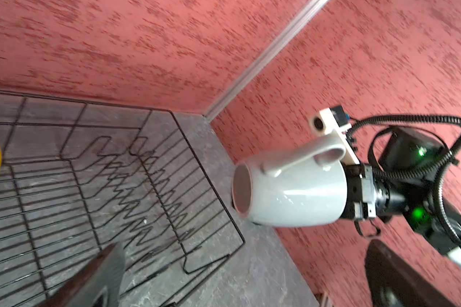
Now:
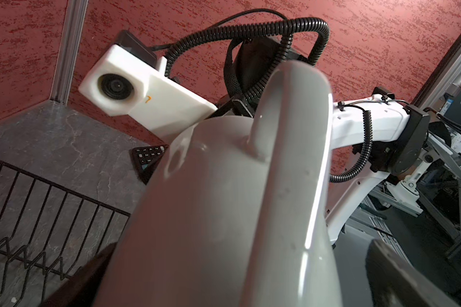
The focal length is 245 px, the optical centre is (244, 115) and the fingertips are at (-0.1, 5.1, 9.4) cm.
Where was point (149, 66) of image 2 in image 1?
[336, 123]
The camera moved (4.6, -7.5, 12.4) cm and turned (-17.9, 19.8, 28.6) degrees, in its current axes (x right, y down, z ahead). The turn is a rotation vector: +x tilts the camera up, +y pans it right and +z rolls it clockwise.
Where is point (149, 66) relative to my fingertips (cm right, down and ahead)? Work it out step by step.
In image 1: (336, 123)
Lens distortion: small
With the camera's turn undone = (336, 123) rotated by (17.9, -19.8, -28.6) degrees = (226, 24)
Shift in x = 226 - 149 = 77 px
Pixels from centre = 226 - 244 = -18 px
Depth = (focal length × move right - pixels from centre × move ahead) / shift = (245 × 4.6 - (-18) × 12.4) / 77 = (1127 - (-223.2)) / 77 = 1350.2 / 77 = 17.5 cm
Right of the camera ≈ -6.8 cm
Down from the camera ≈ -3.3 cm
From the fingertips = (right, down, depth) - fingertips = (-6.8, -3.3, 17.5) - (-0.1, 5.1, 9.4) = (-6.7, -8.4, 8.1) cm
Between the fingers? no
